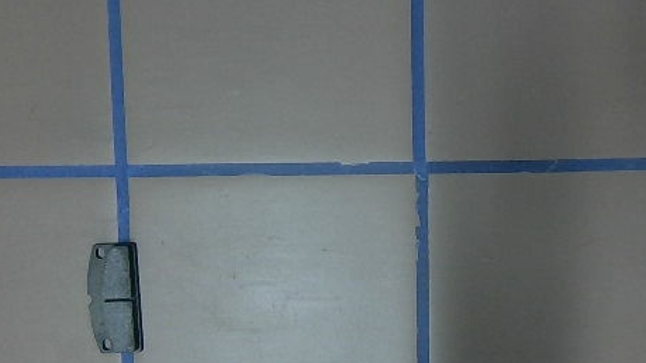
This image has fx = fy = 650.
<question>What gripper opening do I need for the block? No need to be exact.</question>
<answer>I'd estimate 4 cm.</answer>
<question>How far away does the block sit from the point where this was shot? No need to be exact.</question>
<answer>The depth is 52 cm.</answer>
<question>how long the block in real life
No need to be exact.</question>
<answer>Around 9 cm, longest side.</answer>
